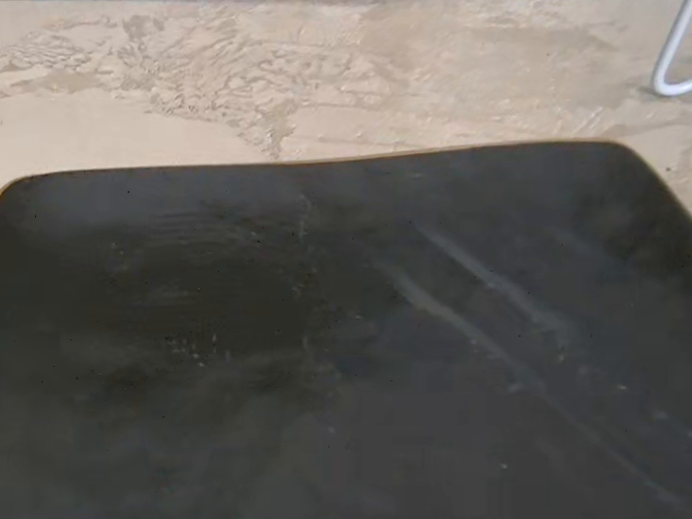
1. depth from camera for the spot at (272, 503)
~14.2 cm.
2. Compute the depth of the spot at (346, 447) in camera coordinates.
~15.7 cm.
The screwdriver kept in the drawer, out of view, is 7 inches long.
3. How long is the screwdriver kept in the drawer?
7 inches
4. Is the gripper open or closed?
can't tell, no gripper in view
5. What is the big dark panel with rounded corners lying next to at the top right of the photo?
a bent white wire or rod
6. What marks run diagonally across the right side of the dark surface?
pale streaks
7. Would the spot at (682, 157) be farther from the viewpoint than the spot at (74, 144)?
Yes.
